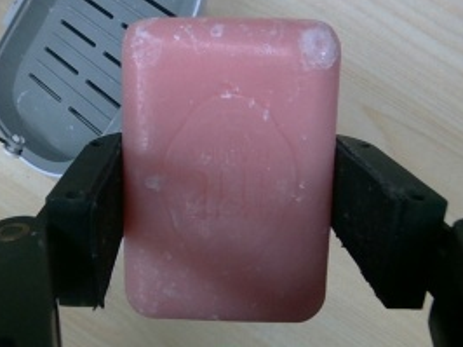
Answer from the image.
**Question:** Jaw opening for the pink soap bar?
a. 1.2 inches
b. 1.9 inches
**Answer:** b

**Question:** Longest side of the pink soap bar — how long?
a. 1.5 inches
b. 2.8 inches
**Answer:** b

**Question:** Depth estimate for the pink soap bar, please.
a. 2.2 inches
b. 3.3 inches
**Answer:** b

